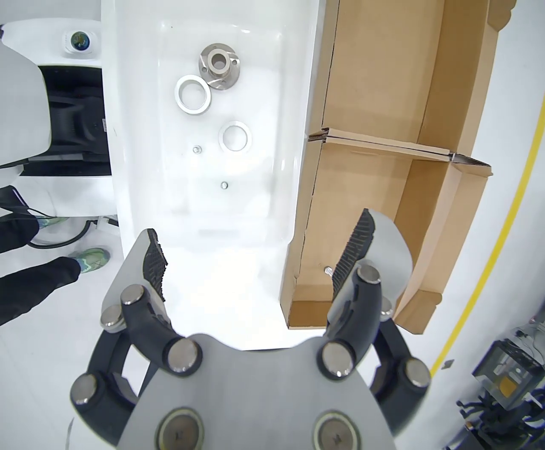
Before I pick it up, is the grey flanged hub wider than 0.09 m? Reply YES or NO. NO
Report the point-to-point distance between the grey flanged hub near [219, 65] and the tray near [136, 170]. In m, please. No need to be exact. 0.19
